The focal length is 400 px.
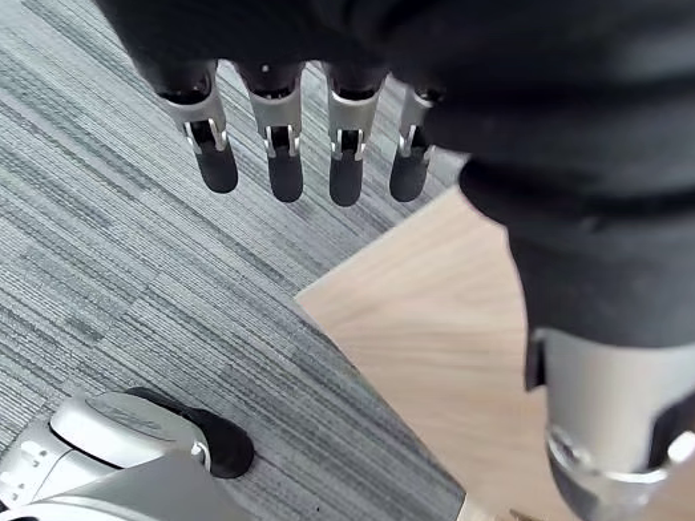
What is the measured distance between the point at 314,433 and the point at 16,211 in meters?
0.50

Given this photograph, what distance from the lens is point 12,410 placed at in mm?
456

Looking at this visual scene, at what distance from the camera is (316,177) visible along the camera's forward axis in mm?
692

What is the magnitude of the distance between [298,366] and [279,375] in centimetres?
3.1

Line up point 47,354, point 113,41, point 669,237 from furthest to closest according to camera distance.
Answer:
1. point 113,41
2. point 47,354
3. point 669,237

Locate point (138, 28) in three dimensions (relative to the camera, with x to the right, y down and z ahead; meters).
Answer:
(-0.034, -0.037, 0.065)

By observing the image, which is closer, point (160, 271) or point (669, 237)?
point (669, 237)

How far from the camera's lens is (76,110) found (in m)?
0.57

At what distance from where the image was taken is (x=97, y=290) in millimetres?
523

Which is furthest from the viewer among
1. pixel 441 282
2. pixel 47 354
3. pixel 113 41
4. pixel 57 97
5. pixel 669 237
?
pixel 113 41

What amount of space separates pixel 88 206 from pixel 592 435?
0.63 meters

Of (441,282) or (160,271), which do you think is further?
(160,271)

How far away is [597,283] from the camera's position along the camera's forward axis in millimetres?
42

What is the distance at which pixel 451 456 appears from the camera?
546mm

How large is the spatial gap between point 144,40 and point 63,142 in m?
0.62

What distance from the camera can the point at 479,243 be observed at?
0.24m

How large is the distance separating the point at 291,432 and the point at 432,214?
1.441 feet

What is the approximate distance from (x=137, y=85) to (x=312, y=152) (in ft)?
0.94

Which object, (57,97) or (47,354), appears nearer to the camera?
(47,354)

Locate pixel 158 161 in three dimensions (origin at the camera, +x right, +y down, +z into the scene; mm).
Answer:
(-282, -148, 597)

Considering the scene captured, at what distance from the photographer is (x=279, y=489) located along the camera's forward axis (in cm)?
54.4

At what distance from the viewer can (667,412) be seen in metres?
0.05

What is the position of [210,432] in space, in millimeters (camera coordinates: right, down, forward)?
(-176, 222, 507)
